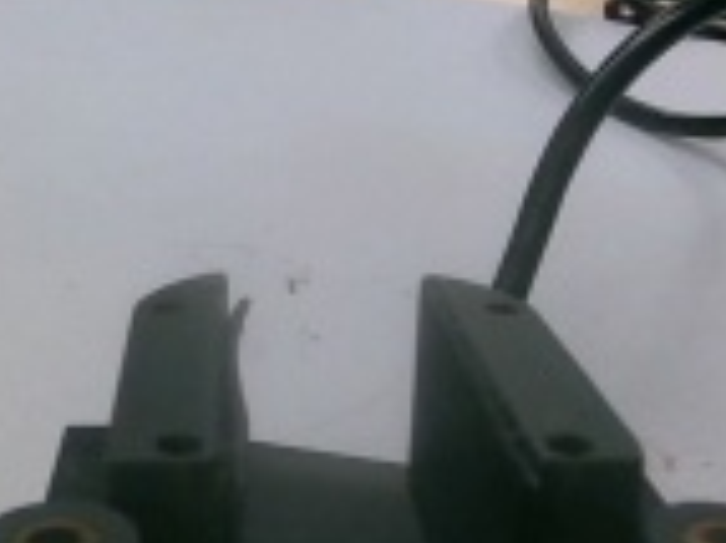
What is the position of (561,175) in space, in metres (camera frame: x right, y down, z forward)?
(0.037, -0.018, 0.217)

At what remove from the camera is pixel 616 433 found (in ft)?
0.264

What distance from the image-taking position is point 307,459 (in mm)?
143

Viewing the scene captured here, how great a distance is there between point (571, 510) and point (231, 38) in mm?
385

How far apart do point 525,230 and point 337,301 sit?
7.6 centimetres

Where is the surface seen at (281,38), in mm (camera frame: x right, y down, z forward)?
(-33, -92, 439)

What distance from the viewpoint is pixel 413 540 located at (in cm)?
12.9

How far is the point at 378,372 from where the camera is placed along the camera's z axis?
0.254 m

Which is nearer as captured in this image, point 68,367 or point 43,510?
point 43,510

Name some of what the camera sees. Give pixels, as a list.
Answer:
- cable coil [677, 17]

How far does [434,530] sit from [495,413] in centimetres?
3.8

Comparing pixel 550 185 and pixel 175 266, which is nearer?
pixel 550 185

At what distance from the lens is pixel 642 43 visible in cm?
22.6

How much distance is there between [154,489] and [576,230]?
246 millimetres

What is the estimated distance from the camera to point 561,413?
0.273ft

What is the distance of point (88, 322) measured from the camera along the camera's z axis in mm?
269

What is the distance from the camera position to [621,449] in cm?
7.8

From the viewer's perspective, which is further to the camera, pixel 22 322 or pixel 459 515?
pixel 22 322
